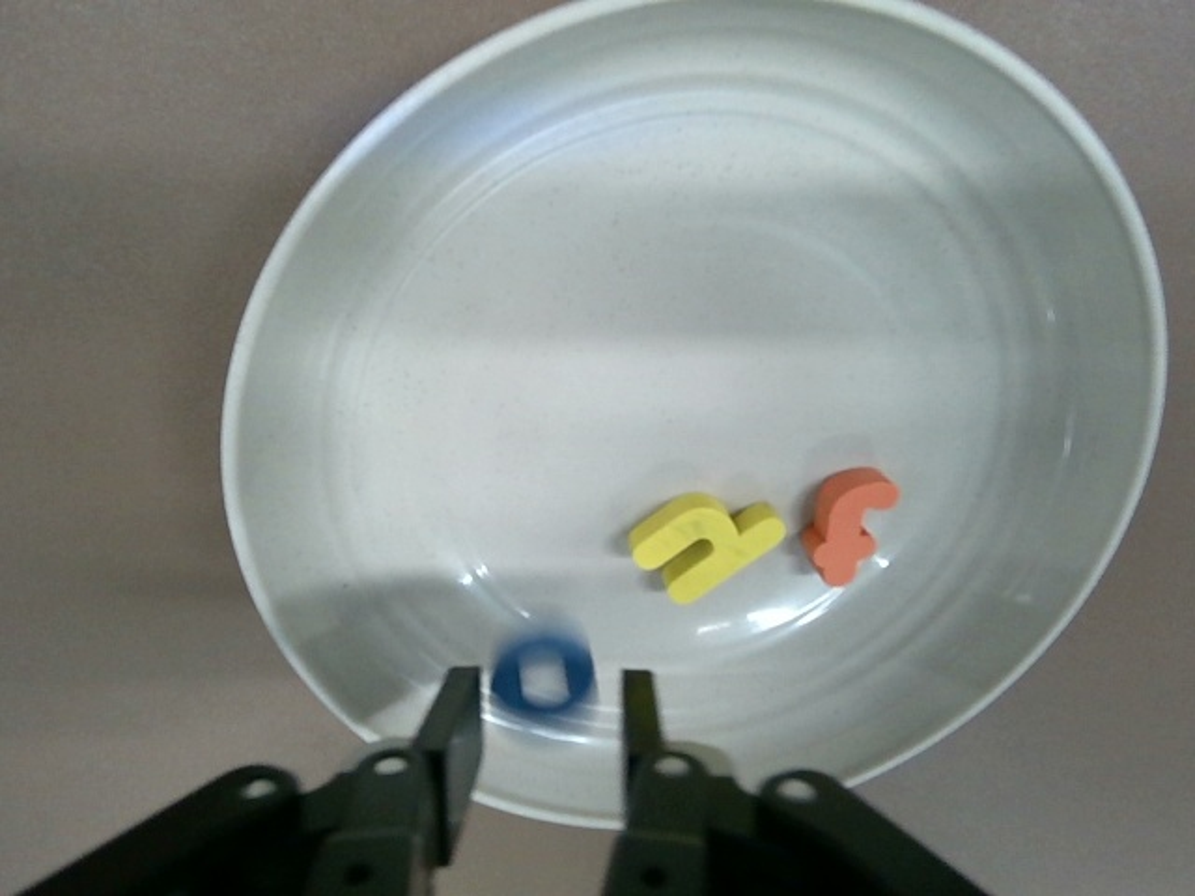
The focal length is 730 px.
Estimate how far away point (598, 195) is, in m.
0.145
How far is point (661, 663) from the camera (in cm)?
20.0
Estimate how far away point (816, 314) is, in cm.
16.1
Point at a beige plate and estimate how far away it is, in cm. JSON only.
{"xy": [562, 280], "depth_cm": 15.2}
